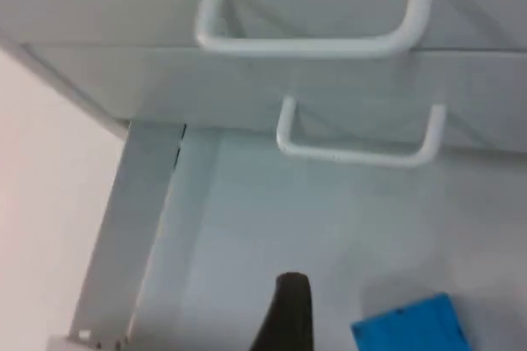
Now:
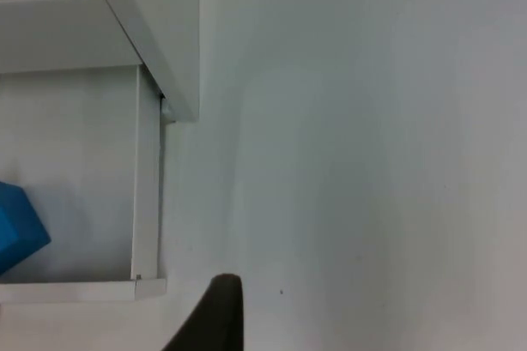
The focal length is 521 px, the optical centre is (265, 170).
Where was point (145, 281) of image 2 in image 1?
out of view
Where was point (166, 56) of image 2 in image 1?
out of view
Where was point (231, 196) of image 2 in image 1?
out of view
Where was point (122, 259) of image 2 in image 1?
out of view
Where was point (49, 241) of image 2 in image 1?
out of view
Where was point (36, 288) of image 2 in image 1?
out of view
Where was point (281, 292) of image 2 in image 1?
out of view
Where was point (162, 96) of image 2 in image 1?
out of view
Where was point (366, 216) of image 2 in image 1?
out of view
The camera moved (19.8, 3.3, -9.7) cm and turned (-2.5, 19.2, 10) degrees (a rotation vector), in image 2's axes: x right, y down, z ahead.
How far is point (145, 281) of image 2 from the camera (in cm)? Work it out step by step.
Match in image 1: out of view, so can't triangulate
Depth ≈ 34.8 cm
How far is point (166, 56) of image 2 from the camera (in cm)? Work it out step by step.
Match in image 1: out of view, so can't triangulate
Depth ≈ 34.3 cm
